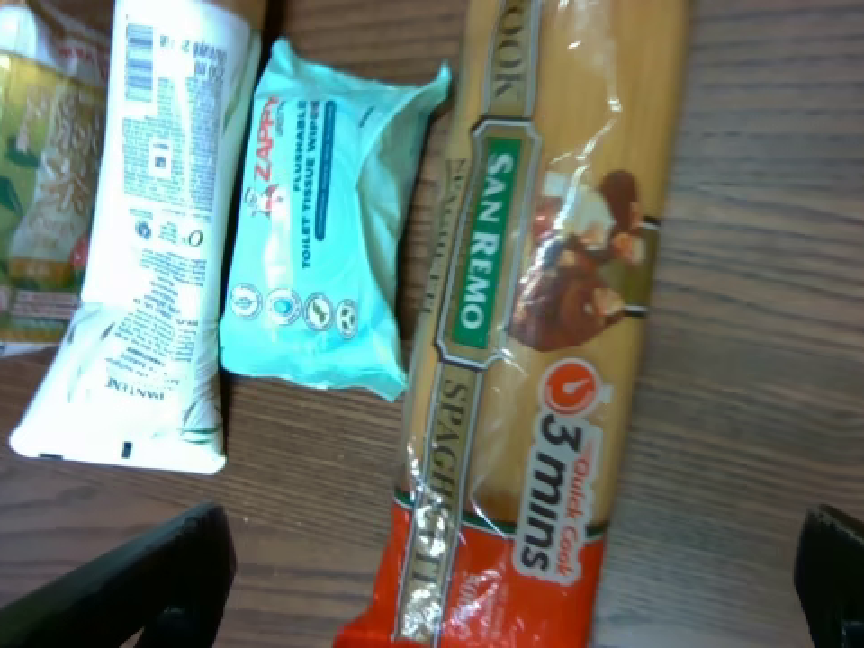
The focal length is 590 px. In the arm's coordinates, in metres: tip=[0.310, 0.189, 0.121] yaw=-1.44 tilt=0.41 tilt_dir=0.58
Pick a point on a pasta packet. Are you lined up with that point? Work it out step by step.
Pasta packet: at (530, 332)
Spot straight below the gripper: (567, 411)
Offset right in the picture ≈ -0.012 m
Offset up in the picture ≈ 0.026 m
Picture right, in the arm's axes = (cos(yaw), sin(yaw)) = (cos(-1.44), sin(-1.44)) = (0.130, -0.991)
Picture up, in the arm's axes = (-sin(yaw), cos(yaw)) = (0.991, 0.130)
Move = offset right × picture right + offset up × picture up = -0.012 × (0.130, -0.991) + 0.026 × (0.991, 0.130) = (0.024, 0.015) m
New position = tip + move = (0.310, 0.189) + (0.024, 0.015) = (0.334, 0.204) m
Distance to move = √(0.024² + 0.015²) = 0.028 m
Lined up (within 0.02 m)? 0.028 ≥ 0.02, so no
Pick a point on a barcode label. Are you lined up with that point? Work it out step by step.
Barcode label: at (139, 35)
Spot straight below the gripper: (567, 411)
Offset right in the picture ≈ -0.152 m
Offset up in the picture ≈ 0.129 m
Picture right, in the arm's axes = (cos(yaw), sin(yaw)) = (cos(-1.44), sin(-1.44)) = (0.130, -0.991)
Picture up, in the arm's axes = (-sin(yaw), cos(yaw)) = (0.991, 0.130)
Move = offset right × picture right + offset up × picture up = -0.152 × (0.130, -0.991) + 0.129 × (0.991, 0.130) = (0.108, 0.167) m
New position = tip + move = (0.310, 0.189) + (0.108, 0.167) = (0.418, 0.356) m
Distance to move = √(0.108² + 0.167²) = 0.199 m
Lined up (within 0.02 m)? 0.199 ≥ 0.02, so no
